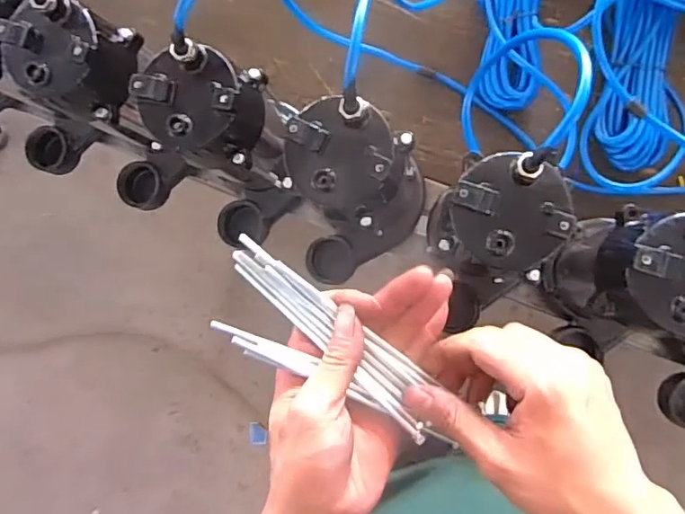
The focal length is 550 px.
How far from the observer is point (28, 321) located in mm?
1703

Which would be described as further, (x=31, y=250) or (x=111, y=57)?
(x=31, y=250)

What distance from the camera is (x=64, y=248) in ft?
5.548

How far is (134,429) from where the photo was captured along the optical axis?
5.343 feet

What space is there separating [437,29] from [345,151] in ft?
1.004

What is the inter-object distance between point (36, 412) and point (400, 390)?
1.768 meters

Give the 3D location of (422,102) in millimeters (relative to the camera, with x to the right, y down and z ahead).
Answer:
(93, -180, 644)

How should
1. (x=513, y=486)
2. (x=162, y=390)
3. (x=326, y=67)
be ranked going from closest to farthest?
1. (x=513, y=486)
2. (x=326, y=67)
3. (x=162, y=390)

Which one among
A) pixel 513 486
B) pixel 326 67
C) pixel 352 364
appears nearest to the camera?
pixel 513 486

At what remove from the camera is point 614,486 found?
269 mm

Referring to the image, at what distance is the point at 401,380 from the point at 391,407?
1.7 cm

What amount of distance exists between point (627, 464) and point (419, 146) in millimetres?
445

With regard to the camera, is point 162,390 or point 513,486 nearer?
point 513,486

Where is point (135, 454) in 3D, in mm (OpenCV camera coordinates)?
(-616, 586, 1636)

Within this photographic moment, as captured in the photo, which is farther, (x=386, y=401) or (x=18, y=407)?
(x=18, y=407)

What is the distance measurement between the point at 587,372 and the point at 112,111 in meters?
0.443

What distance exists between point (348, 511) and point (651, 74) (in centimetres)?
52.7

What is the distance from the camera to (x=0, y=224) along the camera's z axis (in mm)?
1672

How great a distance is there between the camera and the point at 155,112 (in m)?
0.443

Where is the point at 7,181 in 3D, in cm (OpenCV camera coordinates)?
(-101.0, -22.9, 166.0)

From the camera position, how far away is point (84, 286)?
165.0 centimetres

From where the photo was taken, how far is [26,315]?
66.89 inches

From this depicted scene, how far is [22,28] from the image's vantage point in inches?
17.57
